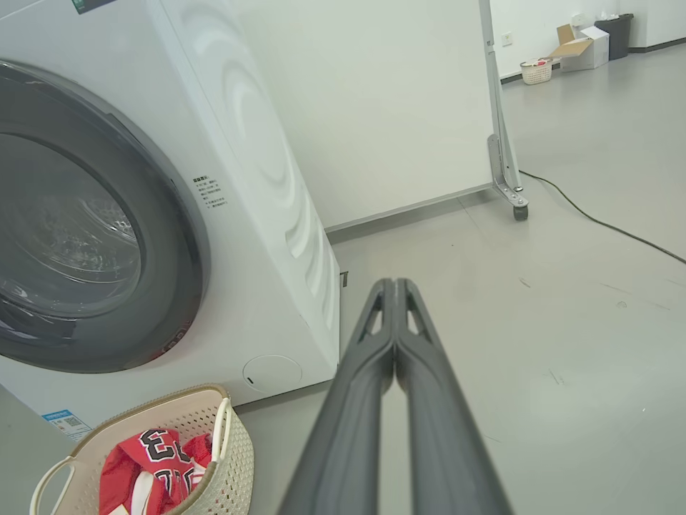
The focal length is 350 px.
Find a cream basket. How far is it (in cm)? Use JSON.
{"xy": [195, 412], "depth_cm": 65.0}
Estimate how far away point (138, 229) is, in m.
0.495
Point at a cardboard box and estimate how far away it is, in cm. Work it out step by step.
Pixel: (582, 52)
Edge pixels: (558, 47), (608, 49)
Size in pixels = √((608 − 558)² + (49 − 47)²) = 50 px
True size ≈ 40.0 cm
Distance from the camera = focal length × true size / size in pixels = 350 × 40.0 / 50 = 280.0 cm
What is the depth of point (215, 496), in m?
0.487
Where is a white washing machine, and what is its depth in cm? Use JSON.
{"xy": [131, 269], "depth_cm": 57.5}
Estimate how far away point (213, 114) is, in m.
0.470
